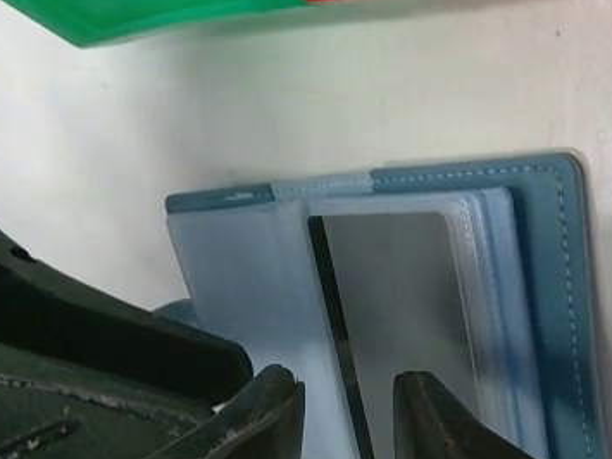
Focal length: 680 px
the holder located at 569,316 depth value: 134 millimeters
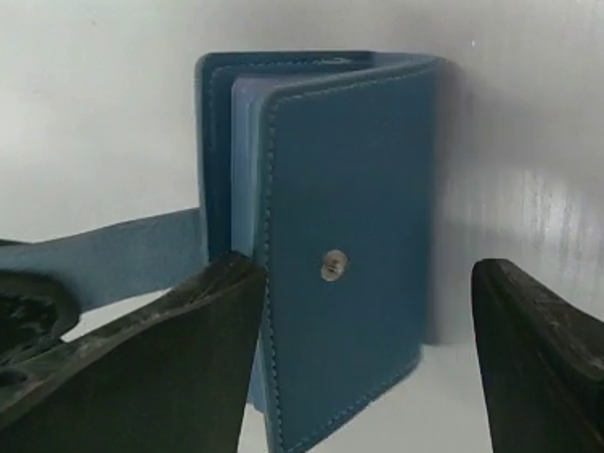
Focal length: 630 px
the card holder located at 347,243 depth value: 175 millimeters
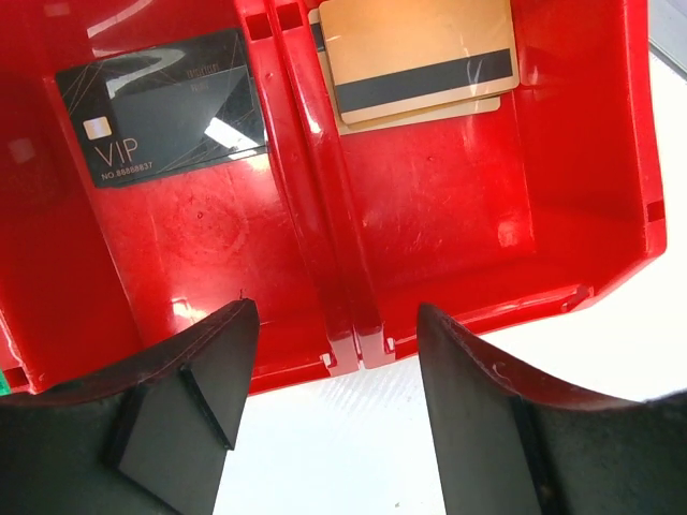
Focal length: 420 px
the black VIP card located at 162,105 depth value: 198 millimeters
